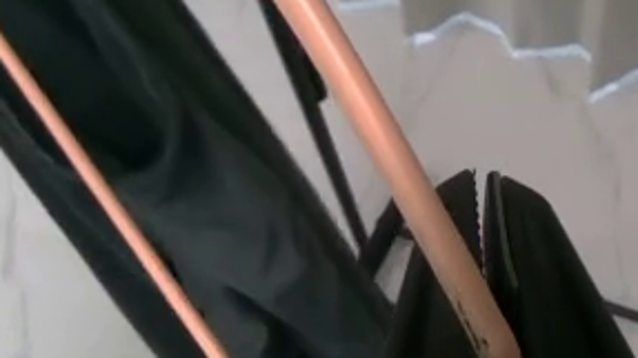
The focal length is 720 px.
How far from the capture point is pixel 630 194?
1263 millimetres

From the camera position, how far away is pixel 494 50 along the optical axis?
1.505 meters

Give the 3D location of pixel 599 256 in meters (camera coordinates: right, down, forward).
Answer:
(0.497, 0.137, 1.214)

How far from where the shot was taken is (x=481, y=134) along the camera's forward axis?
1409mm

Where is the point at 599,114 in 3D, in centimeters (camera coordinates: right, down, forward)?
(55.3, -12.9, 136.4)

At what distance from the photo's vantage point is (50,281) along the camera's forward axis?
1.431 meters

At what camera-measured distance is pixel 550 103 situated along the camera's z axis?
1.407 m

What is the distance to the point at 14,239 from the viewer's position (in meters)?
1.503

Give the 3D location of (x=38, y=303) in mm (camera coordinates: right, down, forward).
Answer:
(-515, 234, 1407)

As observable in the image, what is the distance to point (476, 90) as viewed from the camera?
4.809 ft

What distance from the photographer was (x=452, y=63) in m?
1.514

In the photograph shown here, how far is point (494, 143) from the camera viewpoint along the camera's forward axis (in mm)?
1390
